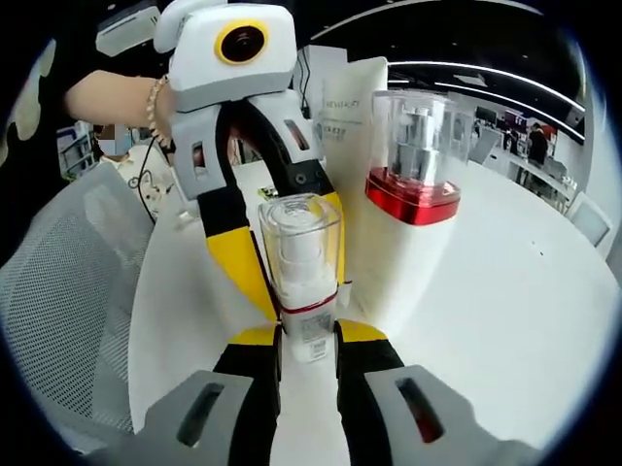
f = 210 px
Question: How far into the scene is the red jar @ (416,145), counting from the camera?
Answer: 64 millimetres

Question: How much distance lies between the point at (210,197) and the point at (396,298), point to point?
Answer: 105 millimetres

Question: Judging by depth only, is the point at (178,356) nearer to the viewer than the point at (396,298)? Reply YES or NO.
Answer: NO

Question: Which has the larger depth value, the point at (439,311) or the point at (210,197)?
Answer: the point at (439,311)

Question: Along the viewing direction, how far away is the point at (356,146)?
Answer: 104 millimetres

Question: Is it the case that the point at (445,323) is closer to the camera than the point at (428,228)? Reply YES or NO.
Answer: NO

